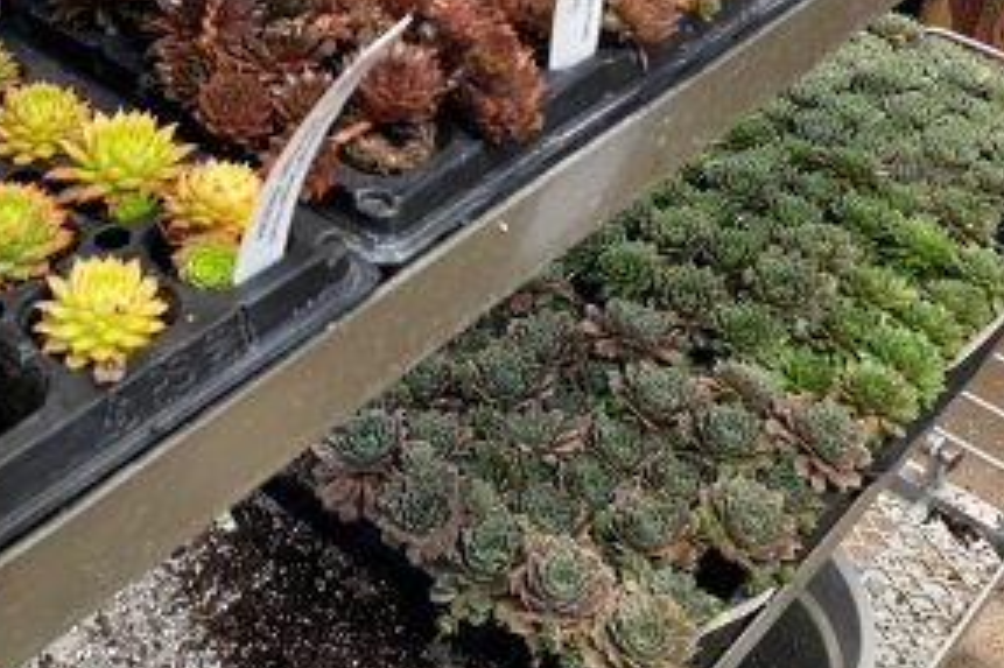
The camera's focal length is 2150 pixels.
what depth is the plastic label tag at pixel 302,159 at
Somewhere near 24.9 inches.
